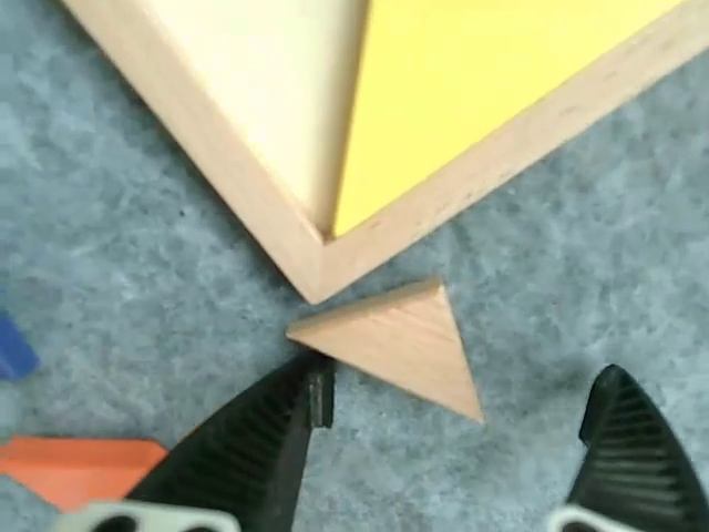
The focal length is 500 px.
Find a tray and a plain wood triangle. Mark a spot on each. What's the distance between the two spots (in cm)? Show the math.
Tray: pixel (223, 150), depth ≈ 9.0 cm
Plain wood triangle: pixel (390, 338), depth ≈ 10.3 cm
Offset across the image ≈ 4.7 cm
Depth offset = 10.3 − 9.0 = 1.3 cm
Distance = √(offset across the image² + depth offset²) = √(4.7² + 1.3²) = 4.9 cm
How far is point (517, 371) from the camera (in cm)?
11.8
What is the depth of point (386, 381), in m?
0.118
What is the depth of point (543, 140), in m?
0.092
